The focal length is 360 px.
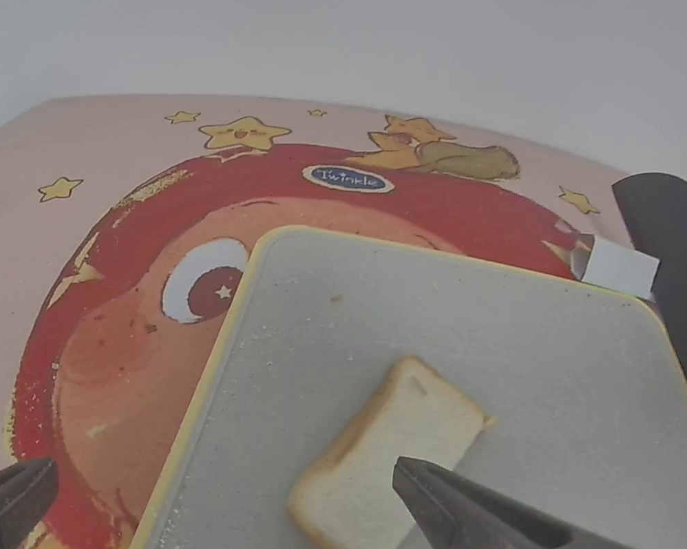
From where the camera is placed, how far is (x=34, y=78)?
348 millimetres

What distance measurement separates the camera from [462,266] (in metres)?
0.21

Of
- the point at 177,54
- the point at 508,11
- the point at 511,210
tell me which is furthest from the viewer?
the point at 177,54

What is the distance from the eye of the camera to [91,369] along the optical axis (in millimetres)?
120

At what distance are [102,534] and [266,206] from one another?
0.20m

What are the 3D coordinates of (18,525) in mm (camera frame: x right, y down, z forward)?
(-70, 61, 48)

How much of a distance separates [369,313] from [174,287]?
0.311ft

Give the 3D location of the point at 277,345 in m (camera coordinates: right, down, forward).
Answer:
(-0.027, 0.030, 0.146)

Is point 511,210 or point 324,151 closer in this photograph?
point 511,210

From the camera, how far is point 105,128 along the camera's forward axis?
29.8cm

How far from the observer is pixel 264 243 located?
0.19 meters

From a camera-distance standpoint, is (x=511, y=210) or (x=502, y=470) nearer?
(x=502, y=470)

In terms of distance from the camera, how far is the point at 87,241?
0.17 m

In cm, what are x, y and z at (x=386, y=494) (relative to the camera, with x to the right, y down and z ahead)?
(1.8, 7.1, 10.9)

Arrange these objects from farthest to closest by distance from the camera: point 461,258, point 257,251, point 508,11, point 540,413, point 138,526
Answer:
point 508,11, point 461,258, point 257,251, point 540,413, point 138,526

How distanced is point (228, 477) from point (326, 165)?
0.23m

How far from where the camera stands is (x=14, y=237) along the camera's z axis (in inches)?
6.52

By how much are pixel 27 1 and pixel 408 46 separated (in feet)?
1.59

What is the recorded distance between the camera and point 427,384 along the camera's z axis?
0.14 metres

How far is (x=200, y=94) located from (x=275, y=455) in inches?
16.51

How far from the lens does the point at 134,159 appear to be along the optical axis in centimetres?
25.2

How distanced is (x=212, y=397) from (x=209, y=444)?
0.061 ft
